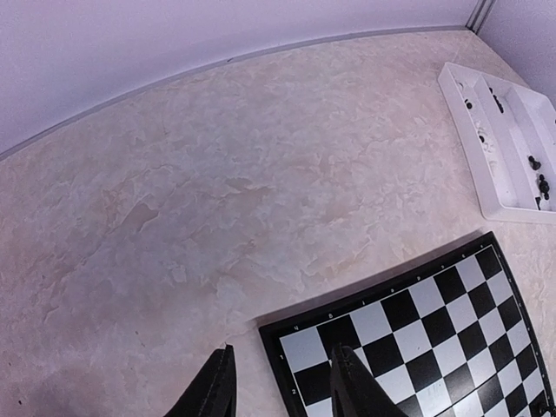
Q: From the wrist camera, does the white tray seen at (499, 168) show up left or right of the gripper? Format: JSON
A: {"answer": "right"}
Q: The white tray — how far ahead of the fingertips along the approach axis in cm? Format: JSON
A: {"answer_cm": 28.2}
